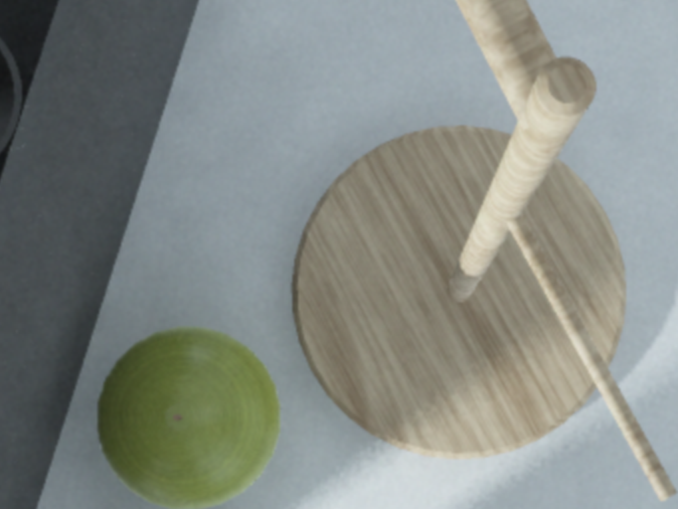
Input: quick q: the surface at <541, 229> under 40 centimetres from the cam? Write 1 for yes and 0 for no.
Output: 0
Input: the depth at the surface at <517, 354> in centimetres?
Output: About 80.5 centimetres
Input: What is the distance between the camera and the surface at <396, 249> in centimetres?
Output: About 81.1 centimetres
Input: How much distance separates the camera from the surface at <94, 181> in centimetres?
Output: About 72.6 centimetres
